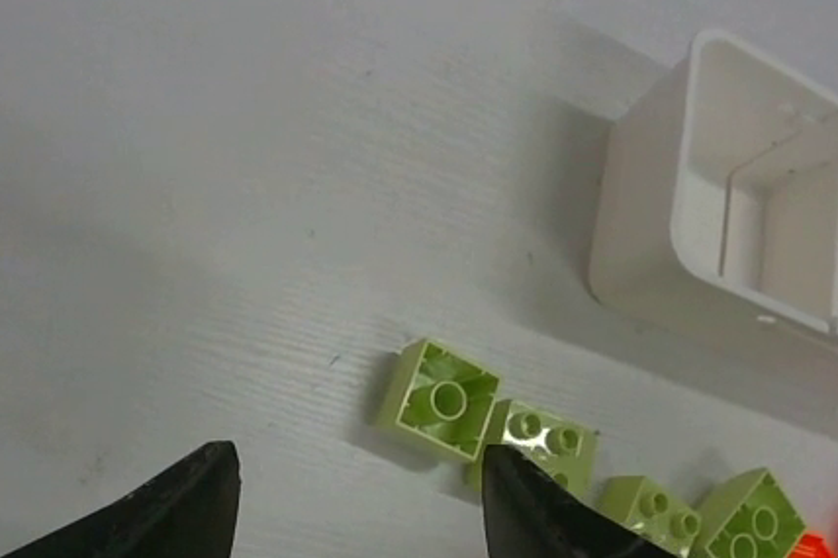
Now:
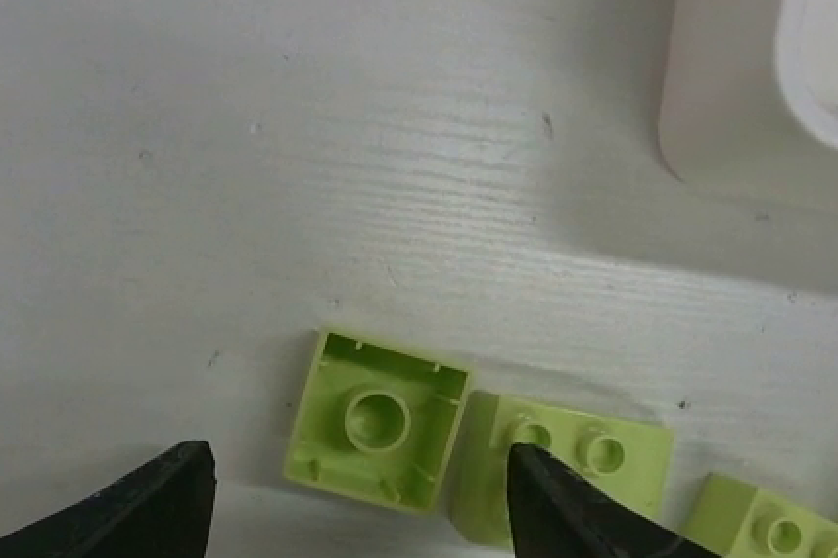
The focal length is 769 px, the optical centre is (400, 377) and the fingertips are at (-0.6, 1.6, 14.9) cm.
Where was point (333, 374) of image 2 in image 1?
[428, 367]
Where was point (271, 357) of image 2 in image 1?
[372, 362]
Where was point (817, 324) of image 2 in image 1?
[667, 395]
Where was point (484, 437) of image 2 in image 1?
[501, 424]
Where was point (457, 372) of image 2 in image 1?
[493, 378]
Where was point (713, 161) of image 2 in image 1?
[625, 288]
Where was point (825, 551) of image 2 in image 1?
[679, 517]
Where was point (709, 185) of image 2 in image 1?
[616, 305]
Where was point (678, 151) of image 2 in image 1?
[600, 284]
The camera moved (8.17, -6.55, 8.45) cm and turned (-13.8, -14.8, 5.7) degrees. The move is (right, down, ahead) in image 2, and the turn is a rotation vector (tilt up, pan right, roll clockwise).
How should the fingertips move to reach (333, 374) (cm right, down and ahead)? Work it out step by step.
Match in image 1: (428, 367)
Lens distortion: small
Without the rotation = (428, 367) rotated by (13.8, 14.8, -5.7) degrees = (628, 158)
Shift in x = 628 − 333 = 295 px
Pixels from centre = 628 − 400 = 228 px
Depth = (focal length × move right − pixels from centre × move ahead) ÷ shift = (769 × 8.17 − 228 × 8.45) ÷ 295 = (6282.73 − 1926.6) ÷ 295 = 4356.13 ÷ 295 = 14.8 cm
Right of the camera = (x − centre x) × depth ÷ focal length = (333 − 400) × 14.8 ÷ 769 = -1.3 cm
Down from the camera = (y − centre y) × depth ÷ focal length = (374 − 377) × 14.8 ÷ 769 = -0.1 cm
Offset = (right, down, depth) − fingertips = (-1.3, -0.1, 14.8) − (-0.6, 1.6, 14.9) = (-0.7, -1.7, -0.1) cm
Between the fingers? maybe
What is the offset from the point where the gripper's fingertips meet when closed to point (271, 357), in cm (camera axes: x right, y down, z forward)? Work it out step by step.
Match in image 1: (372, 362)
Lens distortion: small
Without the rotation = (372, 362) rotated by (13.8, 14.8, -5.7) degrees = (566, 161)
Shift in x = 566 − 271 = 295 px
Pixels from centre = 566 − 400 = 166 px
Depth = (focal length × move right − pixels from centre × move ahead) ÷ shift = (769 × 8.17 − 166 × 8.45) ÷ 295 = (6282.73 − 1402.7) ÷ 295 = 4880.03 ÷ 295 = 16.5 cm
Right of the camera = (x − centre x) × depth ÷ focal length = (271 − 400) × 16.5 ÷ 769 = -2.8 cm
Down from the camera = (y − centre y) × depth ÷ focal length = (357 − 377) × 16.5 ÷ 769 = -0.4 cm
Offset = (right, down, depth) − fingertips = (-2.8, -0.4, 16.5) − (-0.6, 1.6, 14.9) = (-2.2, -2.0, 1.6) cm
Between the fingers? no
